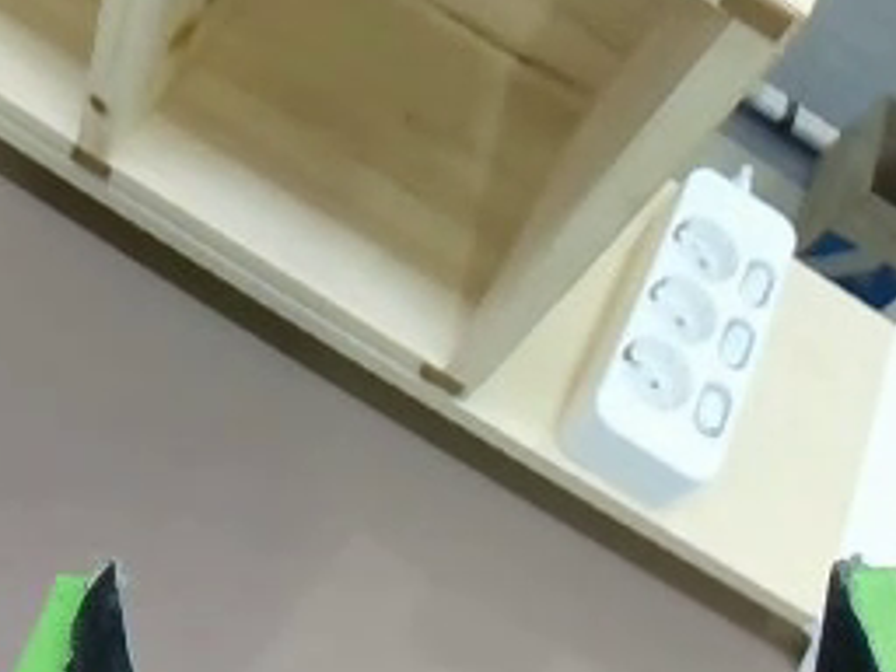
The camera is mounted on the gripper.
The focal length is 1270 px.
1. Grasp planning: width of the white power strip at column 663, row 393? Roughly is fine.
0.08 meters
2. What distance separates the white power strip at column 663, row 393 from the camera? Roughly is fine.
0.58 meters
